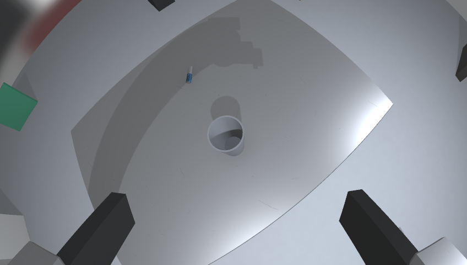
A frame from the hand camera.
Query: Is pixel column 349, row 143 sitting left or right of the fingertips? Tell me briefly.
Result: For pixel column 349, row 143, it's right.
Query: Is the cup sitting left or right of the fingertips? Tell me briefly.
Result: For the cup, it's left.
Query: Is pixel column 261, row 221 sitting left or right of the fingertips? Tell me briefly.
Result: For pixel column 261, row 221, it's right.
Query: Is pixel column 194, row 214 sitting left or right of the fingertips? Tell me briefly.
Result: For pixel column 194, row 214, it's left.
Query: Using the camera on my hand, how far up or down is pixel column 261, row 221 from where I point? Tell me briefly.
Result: Shift 23.0 cm down to line up.
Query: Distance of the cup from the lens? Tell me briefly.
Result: The camera is 43.1 cm from the cup.
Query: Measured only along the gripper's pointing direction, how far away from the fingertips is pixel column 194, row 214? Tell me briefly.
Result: About 27.4 cm.
